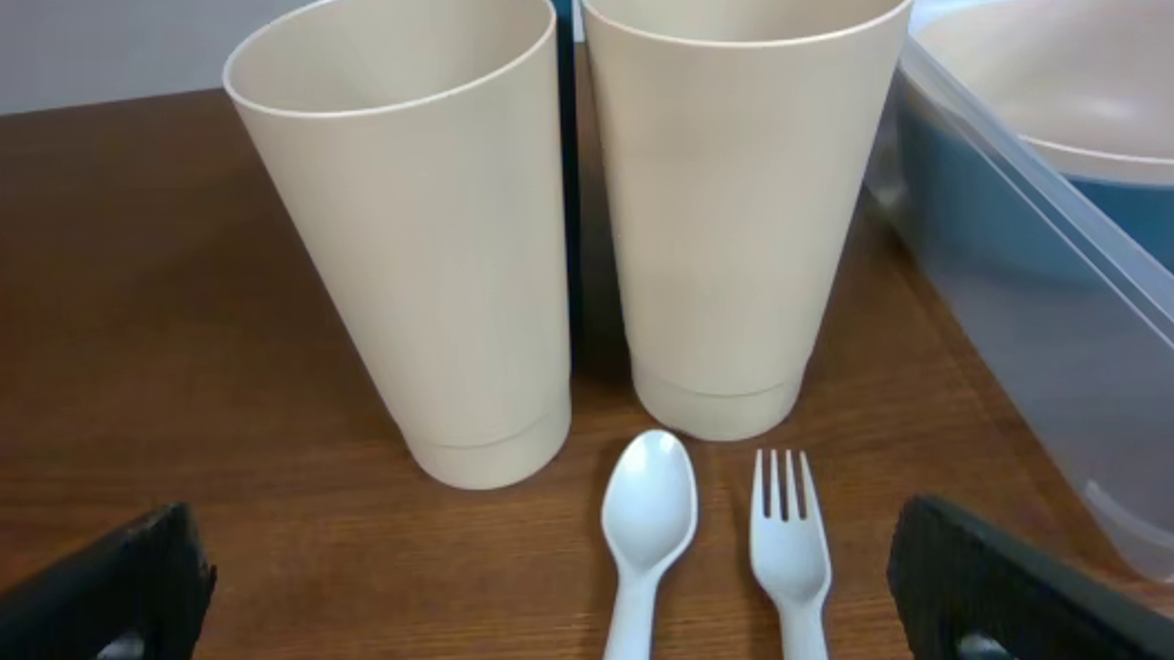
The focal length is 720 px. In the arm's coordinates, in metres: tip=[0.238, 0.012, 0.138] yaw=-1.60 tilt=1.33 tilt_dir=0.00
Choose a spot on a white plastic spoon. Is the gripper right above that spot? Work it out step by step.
White plastic spoon: at (650, 501)
Spot straight below the gripper: below the image
Gap right in the image: about 0.019 m
Gap up in the image: about 0.097 m
Image right, in the arm's axes = (cos(yaw), sin(yaw)) = (cos(-1.60), sin(-1.60)) = (-0.029, -1.000)
Image up, in the arm's axes = (-sin(yaw), cos(yaw)) = (1.000, -0.029)
Move = gap right * image right + gap up * image up = 0.019 * (-0.029, -1.000) + 0.097 * (1.000, -0.029) = (0.096, -0.022) m
Target = tip + move = (0.238, 0.012) + (0.096, -0.022) = (0.334, -0.010) m
Length of the move = sqrt(0.096^2 + (-0.022)^2) = 0.098 m
Lined up (within 0.02 m)? 0.098 >= 0.02, so no
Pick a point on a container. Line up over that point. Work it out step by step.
Container: at (1117, 346)
Spot straight below the gripper: below the image
Gap right in the image: about 0.157 m
Gap up in the image: about 0.097 m
Image right, in the arm's axes = (cos(yaw), sin(yaw)) = (cos(-1.60), sin(-1.60)) = (-0.029, -1.000)
Image up, in the arm's axes = (-sin(yaw), cos(yaw)) = (1.000, -0.029)
Move = gap right * image right + gap up * image up = 0.157 * (-0.029, -1.000) + 0.097 * (1.000, -0.029) = (0.092, -0.160) m
Target = tip + move = (0.238, 0.012) + (0.092, -0.160) = (0.330, -0.148) m
Length of the move = sqrt(0.092^2 + (-0.160)^2) = 0.185 m
Lined up before the move (within 0.02 m)? 0.185 >= 0.02, so no
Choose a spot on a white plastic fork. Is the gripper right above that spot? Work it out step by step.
White plastic fork: at (787, 532)
Spot straight below the gripper: below the image
Gap right in the image: about 0.066 m
Gap up in the image: about 0.083 m
Image right, in the arm's axes = (cos(yaw), sin(yaw)) = (cos(-1.60), sin(-1.60)) = (-0.029, -1.000)
Image up, in the arm's axes = (-sin(yaw), cos(yaw)) = (1.000, -0.029)
Move = gap right * image right + gap up * image up = 0.066 * (-0.029, -1.000) + 0.083 * (1.000, -0.029) = (0.081, -0.068) m
Target = tip + move = (0.238, 0.012) + (0.081, -0.068) = (0.319, -0.056) m
Length of the move = sqrt(0.081^2 + (-0.068)^2) = 0.106 m
Lined up (within 0.02 m)? 0.106 >= 0.02, so no
